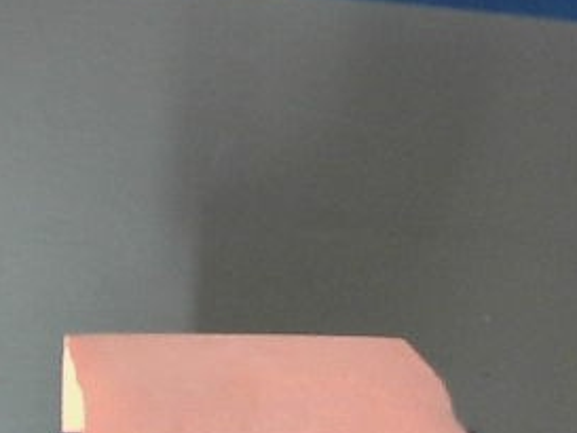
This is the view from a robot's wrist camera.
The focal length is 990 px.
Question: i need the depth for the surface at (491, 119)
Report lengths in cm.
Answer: About 30.3 cm

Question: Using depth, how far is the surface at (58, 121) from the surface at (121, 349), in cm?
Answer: About 13.2 cm

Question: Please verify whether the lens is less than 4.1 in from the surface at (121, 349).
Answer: No

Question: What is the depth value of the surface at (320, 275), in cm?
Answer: About 30.2 cm

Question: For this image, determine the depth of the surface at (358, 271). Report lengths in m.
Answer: About 0.303 m

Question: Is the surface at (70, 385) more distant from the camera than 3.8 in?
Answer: Yes

